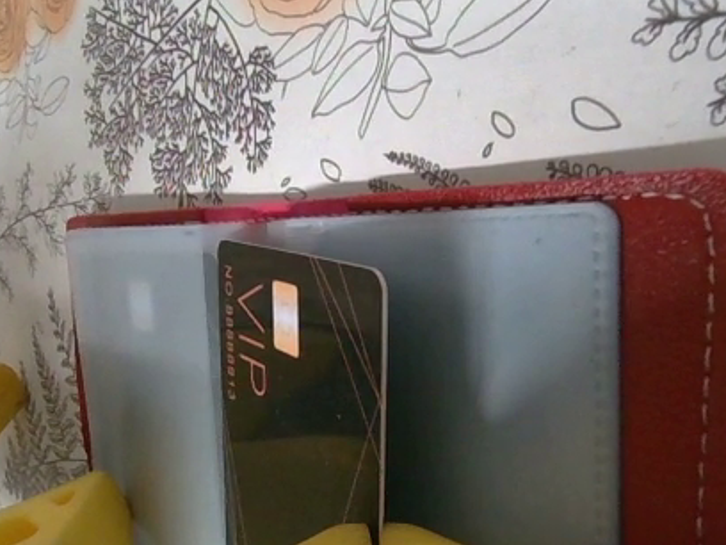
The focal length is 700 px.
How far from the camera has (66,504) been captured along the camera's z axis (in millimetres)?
143

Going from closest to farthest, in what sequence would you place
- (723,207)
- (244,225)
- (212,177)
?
(723,207) < (244,225) < (212,177)

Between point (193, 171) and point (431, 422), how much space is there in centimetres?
8.3

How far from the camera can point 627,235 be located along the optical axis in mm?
76

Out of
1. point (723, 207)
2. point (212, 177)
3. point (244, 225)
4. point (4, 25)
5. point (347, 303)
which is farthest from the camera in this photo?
point (4, 25)

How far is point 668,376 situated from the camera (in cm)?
7.3

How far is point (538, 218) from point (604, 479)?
0.102ft

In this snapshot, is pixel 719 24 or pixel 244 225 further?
pixel 244 225

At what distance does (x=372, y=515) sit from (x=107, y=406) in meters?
0.094

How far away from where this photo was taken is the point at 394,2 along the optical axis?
0.353 feet

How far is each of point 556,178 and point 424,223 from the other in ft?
0.059

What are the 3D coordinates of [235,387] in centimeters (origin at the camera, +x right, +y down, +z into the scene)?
(-2.2, 1.9, 11.8)

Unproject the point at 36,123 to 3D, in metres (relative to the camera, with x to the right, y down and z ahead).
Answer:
(-0.099, -0.045, 0.211)

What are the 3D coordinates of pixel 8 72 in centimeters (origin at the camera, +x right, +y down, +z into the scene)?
(-11.5, -6.5, 22.5)

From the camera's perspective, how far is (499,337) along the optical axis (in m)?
0.086

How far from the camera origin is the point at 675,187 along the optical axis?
0.238ft

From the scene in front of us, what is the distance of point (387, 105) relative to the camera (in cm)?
11.0

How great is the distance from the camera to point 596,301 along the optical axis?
77 millimetres

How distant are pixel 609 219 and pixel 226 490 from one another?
0.274 feet

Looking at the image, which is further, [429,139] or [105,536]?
[105,536]

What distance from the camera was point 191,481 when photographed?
0.136m

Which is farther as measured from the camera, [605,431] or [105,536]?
[105,536]

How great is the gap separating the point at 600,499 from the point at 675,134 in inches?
1.67
